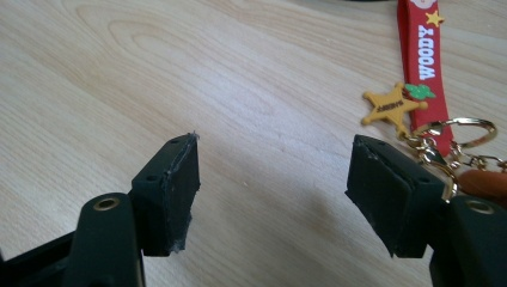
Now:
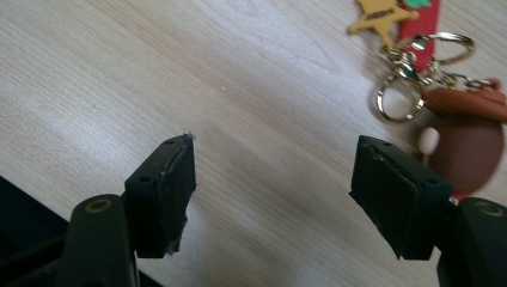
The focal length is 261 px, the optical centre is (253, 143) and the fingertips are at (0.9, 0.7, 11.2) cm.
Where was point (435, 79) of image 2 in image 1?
[463, 162]
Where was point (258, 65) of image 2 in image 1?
[279, 159]
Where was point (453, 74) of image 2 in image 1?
[481, 156]
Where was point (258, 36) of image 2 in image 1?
[277, 132]
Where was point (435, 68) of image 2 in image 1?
[459, 151]
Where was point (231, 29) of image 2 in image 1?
[250, 127]
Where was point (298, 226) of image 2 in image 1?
out of view
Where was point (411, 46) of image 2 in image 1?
[429, 132]
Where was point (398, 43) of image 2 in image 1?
[416, 130]
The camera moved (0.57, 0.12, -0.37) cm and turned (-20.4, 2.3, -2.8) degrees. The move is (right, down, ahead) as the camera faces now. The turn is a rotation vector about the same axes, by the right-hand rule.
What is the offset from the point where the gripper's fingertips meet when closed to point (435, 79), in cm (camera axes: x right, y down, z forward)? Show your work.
Same point in image 1: (463, 162)
Lens distortion: small
Corrected for the turn = (463, 162) rotated by (20.4, -2.3, 2.8) degrees = (453, 78)
Disparity in x = 453 - 435 = 18 px
Pixels from centre = 453 - 253 = 200 px
Depth = (focal length * move right - pixels from centre * move ahead) / disparity = (261 * 0.57 - 200 * (-0.37)) / 18 = (148.77 - (-74)) / 18 = 222.77 / 18 = 12.4 cm
Right of the camera ~ 8.8 cm
Down from the camera ~ -3.1 cm
Offset = (right, down, depth) - fingertips = (8.8, -3.1, 12.4) - (0.9, 0.7, 11.2) = (7.9, -3.8, 1.2) cm
Between the fingers? no
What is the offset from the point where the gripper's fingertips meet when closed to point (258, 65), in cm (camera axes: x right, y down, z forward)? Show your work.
Same point in image 1: (279, 159)
Lens distortion: small
Corrected for the turn = (279, 159) rotated by (20.4, -2.3, 2.8) degrees = (271, 65)
Disparity in x = 271 - 258 = 13 px
Pixels from centre = 271 - 253 = 18 px
Depth = (focal length * move right - pixels from centre * move ahead) / disparity = (261 * 0.57 - 18 * (-0.37)) / 13 = (148.77 - (-6.66)) / 13 = 155.43 / 13 = 12.0 cm
Right of the camera = (x - centre x) * depth / focal length = (258 - 253) * 12.0 / 261 = 0.2 cm
Down from the camera = (y - centre y) * depth / focal length = (65 - 143) * 12.0 / 261 = -3.6 cm
Offset = (right, down, depth) - fingertips = (0.2, -3.6, 12.0) - (0.9, 0.7, 11.2) = (-0.7, -4.3, 0.8) cm
Between the fingers? no
